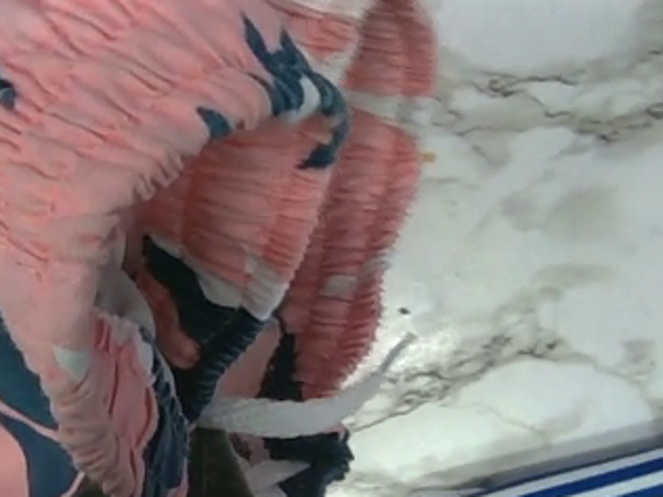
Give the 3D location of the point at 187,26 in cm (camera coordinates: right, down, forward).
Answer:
(-1.7, -2.7, 10.1)

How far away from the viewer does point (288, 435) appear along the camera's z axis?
0.481 feet

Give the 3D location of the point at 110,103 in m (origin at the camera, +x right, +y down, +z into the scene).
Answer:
(-0.026, -0.017, 0.096)

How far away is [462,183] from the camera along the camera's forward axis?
1.047ft

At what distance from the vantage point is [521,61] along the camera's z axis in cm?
31.5

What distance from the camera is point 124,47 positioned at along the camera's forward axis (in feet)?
0.33

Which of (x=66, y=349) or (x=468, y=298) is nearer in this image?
(x=66, y=349)

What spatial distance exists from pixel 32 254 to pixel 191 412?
42 mm

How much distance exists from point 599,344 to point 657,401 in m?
0.04

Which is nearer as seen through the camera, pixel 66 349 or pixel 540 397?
pixel 66 349

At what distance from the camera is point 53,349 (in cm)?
8.7

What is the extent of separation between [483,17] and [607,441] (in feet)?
0.56

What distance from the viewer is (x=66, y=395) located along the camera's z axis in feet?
0.29

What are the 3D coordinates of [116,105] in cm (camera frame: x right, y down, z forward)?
(-2.5, -1.7, 9.6)

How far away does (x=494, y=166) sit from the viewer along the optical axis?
320 mm

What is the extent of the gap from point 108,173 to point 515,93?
0.806 ft

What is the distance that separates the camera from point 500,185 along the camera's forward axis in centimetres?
32.1

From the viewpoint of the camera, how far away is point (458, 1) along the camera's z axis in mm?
309

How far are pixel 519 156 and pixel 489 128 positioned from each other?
0.050ft

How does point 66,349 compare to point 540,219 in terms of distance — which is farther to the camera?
point 540,219

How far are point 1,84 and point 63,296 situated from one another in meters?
0.03
